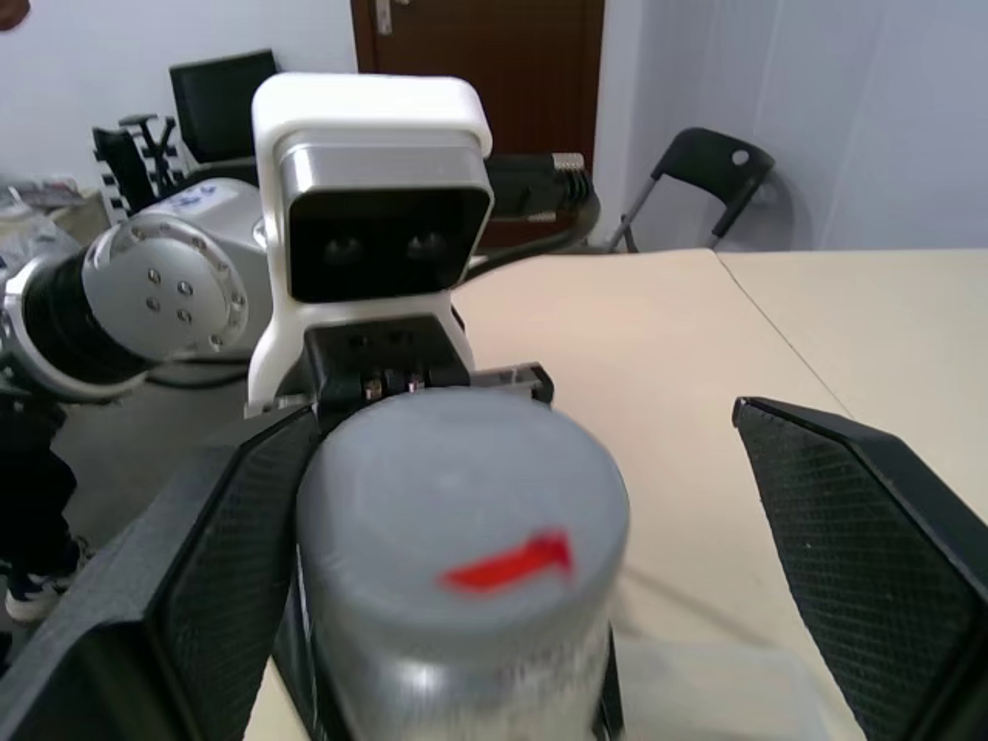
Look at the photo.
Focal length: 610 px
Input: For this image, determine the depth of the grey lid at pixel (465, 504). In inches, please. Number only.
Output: 3.3
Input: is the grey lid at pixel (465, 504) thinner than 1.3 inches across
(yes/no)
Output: No
